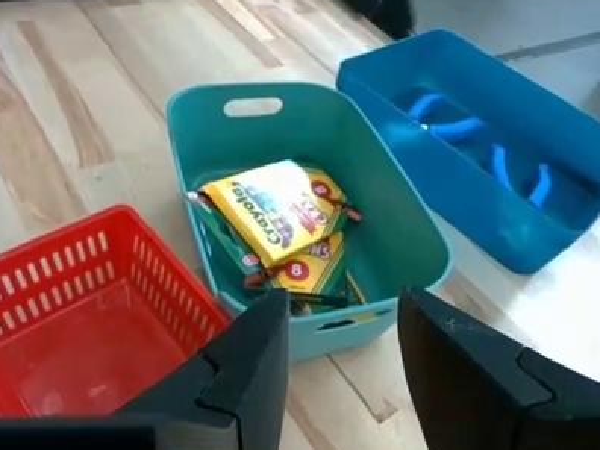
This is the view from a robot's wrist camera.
**Question:** What's the depth to the teal plastic tray seen at (397, 203)?
**Answer:** Close to 35.4 centimeters.

**Question:** What's the z-distance of pixel (384, 76) from the camera?
**Answer:** Looks like 52.3 centimeters.

**Question:** Which of pixel (585, 217) and pixel (271, 323) is the camera farther from?
**Answer:** Pixel (585, 217) lies farther out.

